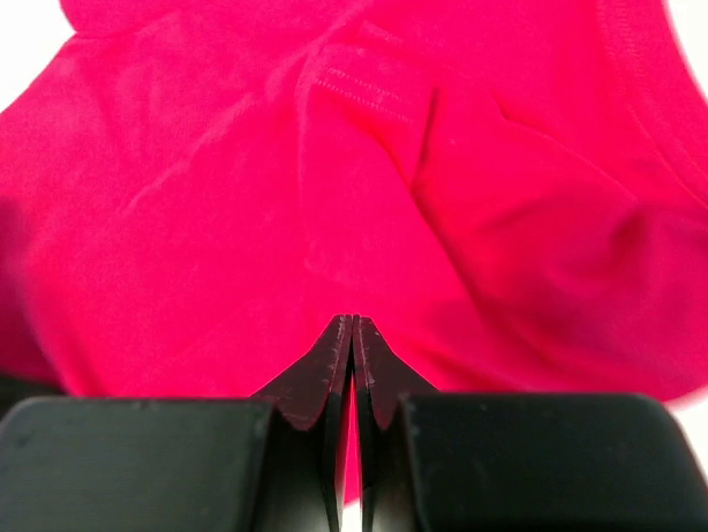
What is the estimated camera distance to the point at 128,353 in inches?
10.13

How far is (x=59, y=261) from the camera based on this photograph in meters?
0.271

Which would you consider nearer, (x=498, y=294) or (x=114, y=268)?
(x=498, y=294)

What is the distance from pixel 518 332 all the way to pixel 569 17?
14.9 cm

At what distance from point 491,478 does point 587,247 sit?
0.675ft

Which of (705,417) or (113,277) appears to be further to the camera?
(113,277)

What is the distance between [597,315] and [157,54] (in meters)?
0.272

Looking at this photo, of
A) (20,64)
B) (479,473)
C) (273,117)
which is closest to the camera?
(479,473)

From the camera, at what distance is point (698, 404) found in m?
0.214

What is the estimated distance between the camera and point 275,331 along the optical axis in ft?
0.781

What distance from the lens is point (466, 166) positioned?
0.718ft

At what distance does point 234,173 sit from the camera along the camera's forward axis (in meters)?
0.251

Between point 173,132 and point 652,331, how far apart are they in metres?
0.266

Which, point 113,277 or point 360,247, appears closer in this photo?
point 360,247

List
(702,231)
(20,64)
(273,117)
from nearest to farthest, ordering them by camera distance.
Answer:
(702,231) < (273,117) < (20,64)

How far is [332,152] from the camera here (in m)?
0.224

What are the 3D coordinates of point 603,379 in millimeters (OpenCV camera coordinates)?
(114, 52, 208)

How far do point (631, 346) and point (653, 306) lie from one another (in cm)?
2.0

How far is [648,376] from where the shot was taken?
0.666 ft

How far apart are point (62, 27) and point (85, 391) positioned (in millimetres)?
221

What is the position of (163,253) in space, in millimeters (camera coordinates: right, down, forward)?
(-109, -7, 257)

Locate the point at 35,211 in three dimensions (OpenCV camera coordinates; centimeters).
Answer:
(-20.1, -3.4, 28.2)

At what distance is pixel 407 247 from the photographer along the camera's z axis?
8.55 inches
